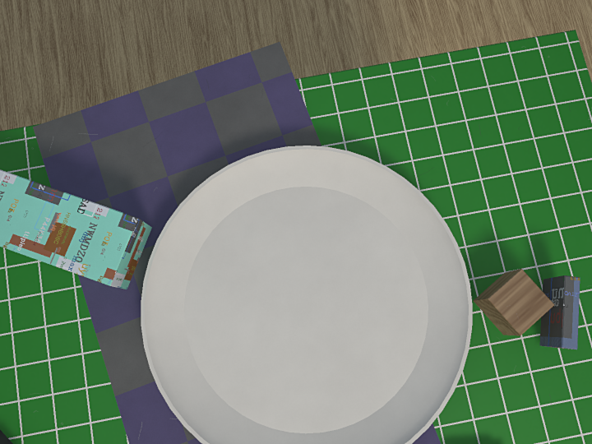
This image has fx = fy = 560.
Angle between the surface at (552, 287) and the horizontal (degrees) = 90
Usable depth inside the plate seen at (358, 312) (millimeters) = 17
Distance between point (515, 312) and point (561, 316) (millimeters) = 36
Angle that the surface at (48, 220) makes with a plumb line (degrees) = 90
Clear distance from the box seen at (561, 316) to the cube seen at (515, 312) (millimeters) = 6
